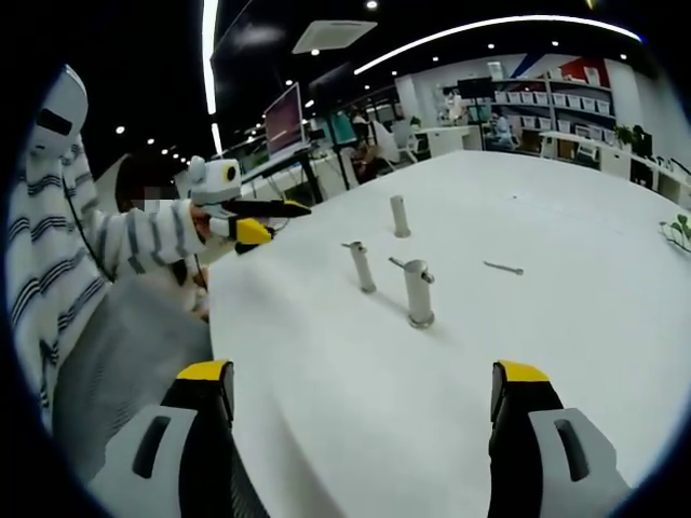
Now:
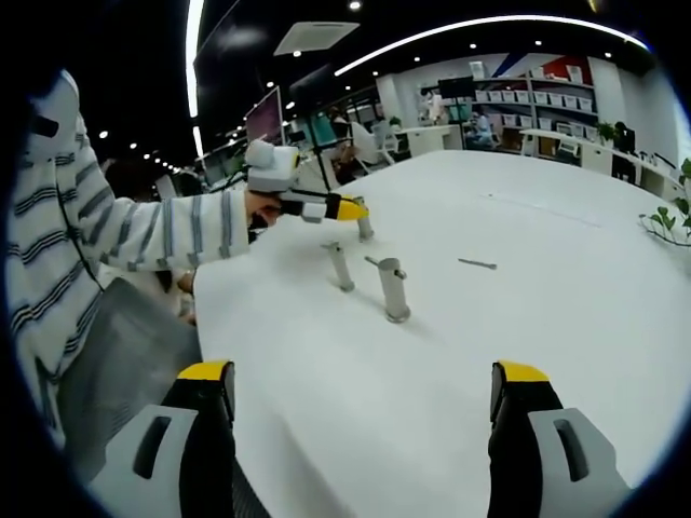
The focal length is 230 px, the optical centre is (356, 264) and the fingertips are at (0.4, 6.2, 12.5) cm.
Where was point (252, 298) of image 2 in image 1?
[268, 296]
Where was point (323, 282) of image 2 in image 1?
[344, 282]
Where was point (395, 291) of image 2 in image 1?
[421, 295]
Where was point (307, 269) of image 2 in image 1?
[328, 268]
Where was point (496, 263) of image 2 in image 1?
[522, 268]
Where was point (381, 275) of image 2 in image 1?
[407, 278]
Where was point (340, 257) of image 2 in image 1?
[362, 257]
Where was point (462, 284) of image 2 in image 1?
[487, 288]
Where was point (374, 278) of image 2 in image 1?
[398, 281]
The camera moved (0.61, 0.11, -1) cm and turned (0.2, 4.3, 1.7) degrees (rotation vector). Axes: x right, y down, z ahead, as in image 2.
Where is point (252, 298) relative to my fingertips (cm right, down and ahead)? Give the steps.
Match in image 1: (268, 296)
Lens distortion: small
Without the rotation = (268, 296) rotated by (-0.2, -4.3, -1.7) degrees = (249, 301)
Parallax in x = 249 - 252 = -3 px, too small to triangulate
Depth ≈ 32.2 cm
Right of the camera ≈ -15.9 cm
Down from the camera ≈ 5.1 cm
From the fingertips = (right, down, depth) - fingertips = (-15.9, 5.1, 32.2) - (0.4, 6.2, 12.5) = (-16.3, -1.1, 19.7) cm
Would the fingertips close on that exact spot? no
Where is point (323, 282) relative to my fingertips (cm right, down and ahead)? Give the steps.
Match in image 1: (344, 282)
Lens distortion: small
Without the rotation = (344, 282) rotated by (-0.2, -4.3, -1.7) degrees = (327, 284)
Parallax in x = 327 - 323 = 4 px, too small to triangulate
Depth ≈ 31.2 cm
Right of the camera = (x - centre x) * depth / focal length = (323 - 356) * 31.2 / 230 = -4.5 cm
Down from the camera = (y - centre y) * depth / focal length = (282 - 264) * 31.2 / 230 = 2.4 cm
From the fingertips = (right, down, depth) - fingertips = (-4.5, 2.4, 31.2) - (0.4, 6.2, 12.5) = (-4.9, -3.8, 18.7) cm
Would the fingertips close on that exact spot? no
